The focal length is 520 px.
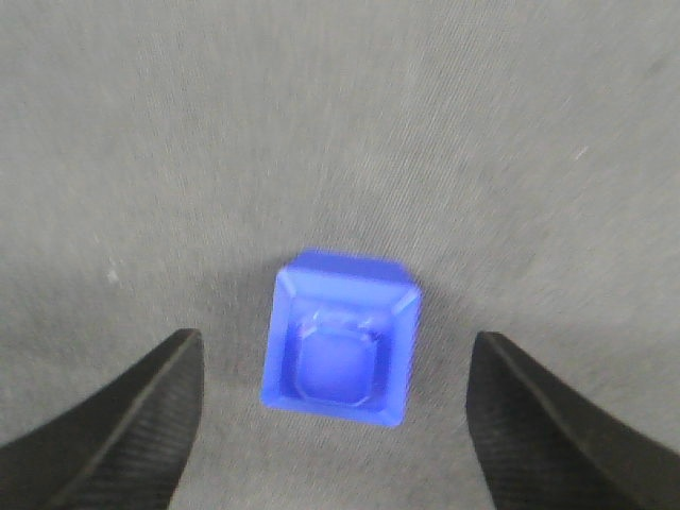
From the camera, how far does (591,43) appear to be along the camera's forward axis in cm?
22.9

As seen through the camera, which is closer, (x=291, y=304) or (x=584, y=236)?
(x=291, y=304)

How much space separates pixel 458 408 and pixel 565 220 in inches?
3.78

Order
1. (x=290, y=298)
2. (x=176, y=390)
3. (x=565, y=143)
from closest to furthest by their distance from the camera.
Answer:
(x=176, y=390)
(x=290, y=298)
(x=565, y=143)

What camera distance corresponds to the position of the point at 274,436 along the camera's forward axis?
0.244 meters

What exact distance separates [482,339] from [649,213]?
0.156 metres

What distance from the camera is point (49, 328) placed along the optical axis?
24.9cm

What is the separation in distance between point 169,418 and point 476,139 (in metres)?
0.181

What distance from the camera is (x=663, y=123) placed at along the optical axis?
22.7 cm

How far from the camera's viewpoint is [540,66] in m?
0.230

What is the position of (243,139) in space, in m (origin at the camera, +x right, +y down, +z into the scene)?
(-0.044, -0.045, 0.240)

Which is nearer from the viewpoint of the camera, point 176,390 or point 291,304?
point 176,390

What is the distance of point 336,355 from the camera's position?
16.4cm

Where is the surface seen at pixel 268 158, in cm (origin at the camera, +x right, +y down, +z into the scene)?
(-3.3, -3.6, 23.9)

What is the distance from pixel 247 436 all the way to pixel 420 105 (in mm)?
170

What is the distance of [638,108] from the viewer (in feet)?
0.748

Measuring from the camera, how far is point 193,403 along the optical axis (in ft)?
0.366

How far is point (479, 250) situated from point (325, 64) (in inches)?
4.25

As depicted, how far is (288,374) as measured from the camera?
0.167 m

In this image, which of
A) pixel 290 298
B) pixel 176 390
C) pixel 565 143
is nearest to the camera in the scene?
pixel 176 390

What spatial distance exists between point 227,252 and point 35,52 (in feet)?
0.419

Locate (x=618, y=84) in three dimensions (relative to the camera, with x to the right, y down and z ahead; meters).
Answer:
(0.120, -0.066, 0.228)

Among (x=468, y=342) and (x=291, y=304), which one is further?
(x=468, y=342)
